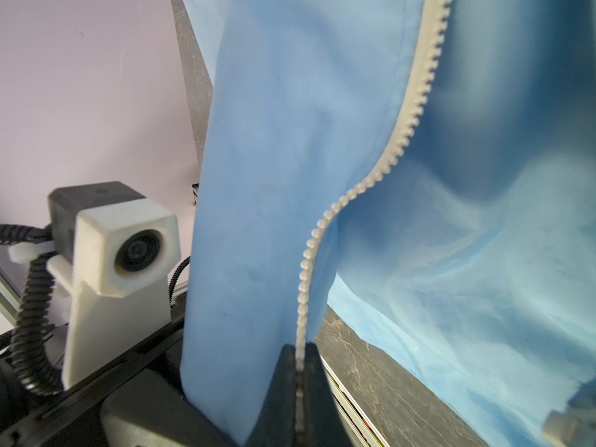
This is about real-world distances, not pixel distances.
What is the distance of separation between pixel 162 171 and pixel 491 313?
602 millimetres

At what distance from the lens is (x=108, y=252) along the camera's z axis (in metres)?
0.085

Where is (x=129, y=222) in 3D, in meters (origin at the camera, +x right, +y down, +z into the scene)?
(-0.060, -0.001, 0.089)

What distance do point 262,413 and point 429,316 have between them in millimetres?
107

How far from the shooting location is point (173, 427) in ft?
0.318

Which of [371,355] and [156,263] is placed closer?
[156,263]

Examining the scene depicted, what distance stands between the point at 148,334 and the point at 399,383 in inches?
7.96

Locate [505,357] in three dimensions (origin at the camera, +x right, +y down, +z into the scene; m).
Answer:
(0.098, 0.059, 0.120)

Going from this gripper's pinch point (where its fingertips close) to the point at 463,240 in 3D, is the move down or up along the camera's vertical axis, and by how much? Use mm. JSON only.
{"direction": "up", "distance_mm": 41}

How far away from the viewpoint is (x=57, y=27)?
361 millimetres

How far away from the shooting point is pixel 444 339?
136 millimetres

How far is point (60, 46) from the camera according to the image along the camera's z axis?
0.372m

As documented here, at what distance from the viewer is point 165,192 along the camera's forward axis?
578 mm

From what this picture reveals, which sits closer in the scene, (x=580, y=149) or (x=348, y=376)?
(x=580, y=149)

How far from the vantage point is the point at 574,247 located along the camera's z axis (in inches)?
3.55

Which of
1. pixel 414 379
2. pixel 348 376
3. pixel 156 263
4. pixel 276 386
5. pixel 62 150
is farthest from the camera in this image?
pixel 62 150

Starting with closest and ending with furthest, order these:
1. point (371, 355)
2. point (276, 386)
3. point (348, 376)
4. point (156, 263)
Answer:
1. point (276, 386)
2. point (156, 263)
3. point (371, 355)
4. point (348, 376)

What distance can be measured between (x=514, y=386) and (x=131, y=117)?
1.980 feet

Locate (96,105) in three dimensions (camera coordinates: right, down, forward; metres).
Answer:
(-0.353, -0.193, 0.431)

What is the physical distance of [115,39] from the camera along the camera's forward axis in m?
0.401

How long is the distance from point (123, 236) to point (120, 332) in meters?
0.054

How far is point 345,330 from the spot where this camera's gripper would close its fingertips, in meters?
0.183

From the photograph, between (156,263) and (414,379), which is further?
(414,379)

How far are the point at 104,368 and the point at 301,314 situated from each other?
0.315 ft

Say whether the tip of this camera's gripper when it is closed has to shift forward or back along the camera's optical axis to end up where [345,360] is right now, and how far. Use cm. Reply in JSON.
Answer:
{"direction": "forward", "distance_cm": 18.3}

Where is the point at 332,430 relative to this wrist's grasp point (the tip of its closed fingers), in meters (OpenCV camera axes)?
(0.009, -0.004, -0.038)

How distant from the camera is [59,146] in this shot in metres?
0.430
